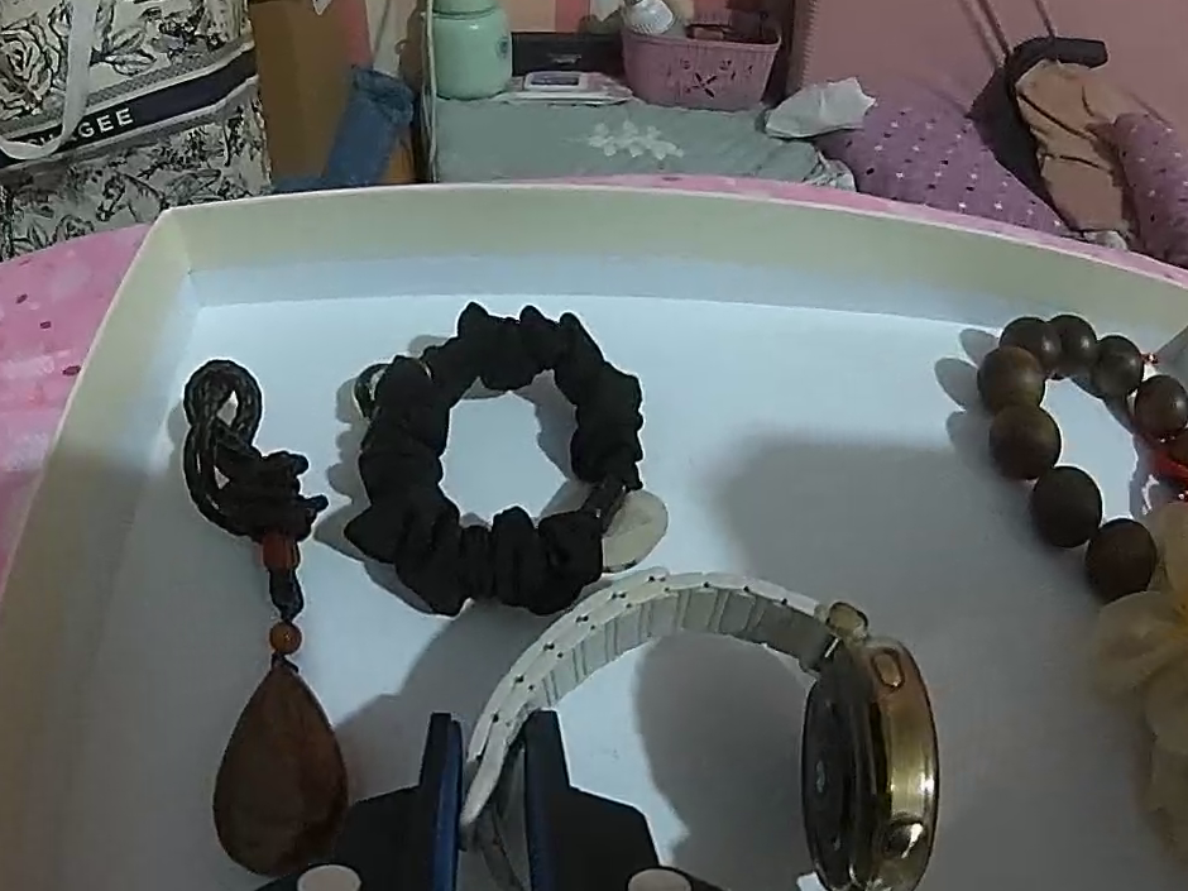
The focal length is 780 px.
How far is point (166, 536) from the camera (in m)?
0.160
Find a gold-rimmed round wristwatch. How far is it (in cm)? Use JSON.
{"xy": [872, 742], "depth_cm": 9.6}
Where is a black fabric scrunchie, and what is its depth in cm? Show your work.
Position in the image: (444, 559)
Edges: (363, 439), (637, 486)
Span in pixels = √((637 - 363)² + (486 - 439)²) = 278 px
Actual span ≈ 5.6 cm
Distance = focal length × actual span / span in pixels = 780 × 5.6 / 278 = 15.7 cm
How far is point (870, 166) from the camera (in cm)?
70.8
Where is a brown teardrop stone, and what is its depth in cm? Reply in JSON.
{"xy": [283, 787], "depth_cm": 12.4}
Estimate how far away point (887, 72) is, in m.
0.748
